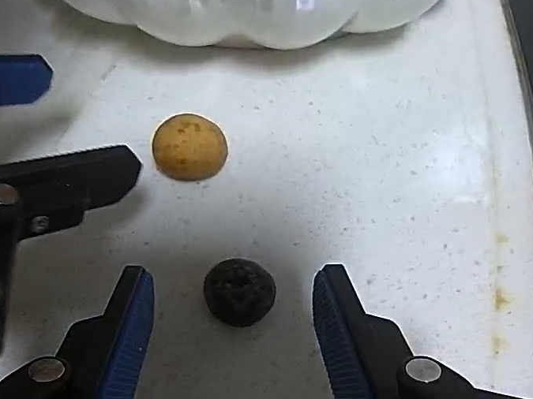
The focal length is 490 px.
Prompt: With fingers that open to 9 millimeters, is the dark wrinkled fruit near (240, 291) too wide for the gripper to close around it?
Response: yes

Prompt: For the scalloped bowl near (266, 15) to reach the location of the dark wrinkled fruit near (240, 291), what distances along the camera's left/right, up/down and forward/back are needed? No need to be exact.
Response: 11 millimeters left, 94 millimeters down, 40 millimeters back

